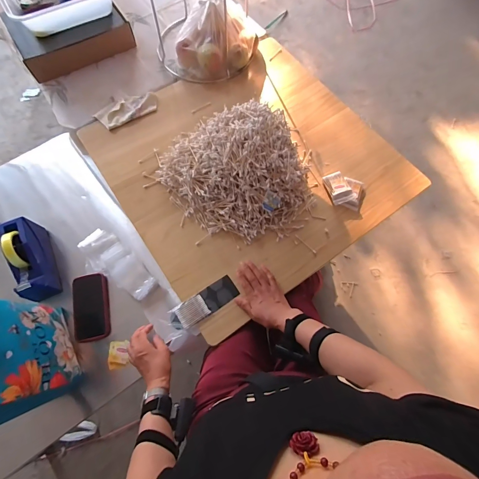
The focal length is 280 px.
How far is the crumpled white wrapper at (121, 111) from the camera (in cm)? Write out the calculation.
Edges: (99, 121), (156, 96)
Physical size: about 20.1 cm
Size in pixels = sqrt((156 - 99)^2 + (121 - 96)^2) = 62 px
Depth = focal length * physical size / size in pixels = 280 * 20.1 / 62 = 90.8 cm
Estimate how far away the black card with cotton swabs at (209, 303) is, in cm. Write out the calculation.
Edges: (172, 325), (234, 284)
Physical size: about 18.5 cm
Size in pixels = sqrt((234 - 172)^2 + (325 - 284)^2) = 74 px
Depth = focal length * physical size / size in pixels = 280 * 18.5 / 74 = 70.0 cm
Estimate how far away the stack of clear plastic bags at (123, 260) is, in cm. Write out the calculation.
Edges: (86, 237), (147, 296)
Physical size: about 23.5 cm
Size in pixels = sqrt((147 - 86)^2 + (296 - 237)^2) = 85 px
Depth = focal length * physical size / size in pixels = 280 * 23.5 / 85 = 77.4 cm
